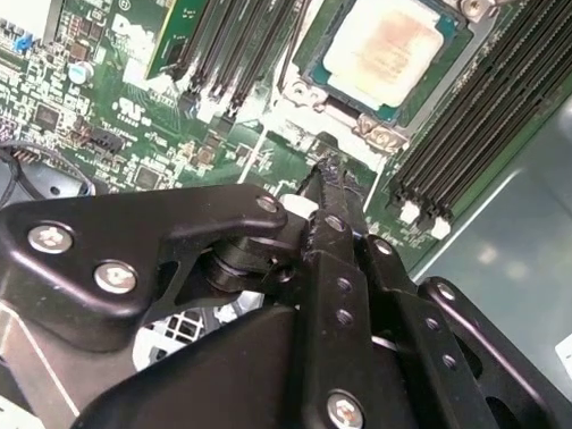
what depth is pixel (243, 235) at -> Somewhere near 10.5 cm.
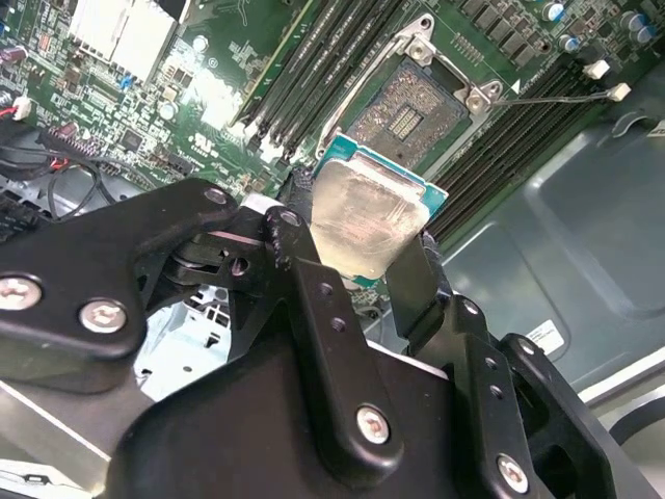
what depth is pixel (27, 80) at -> Somewhere near 24.1 cm.
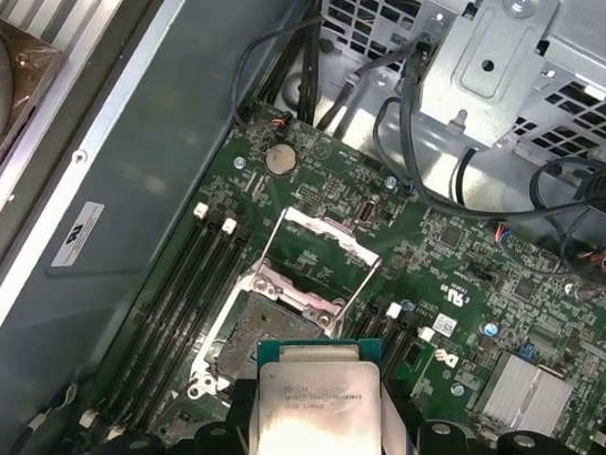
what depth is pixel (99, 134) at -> Somewhere near 14.4 cm.
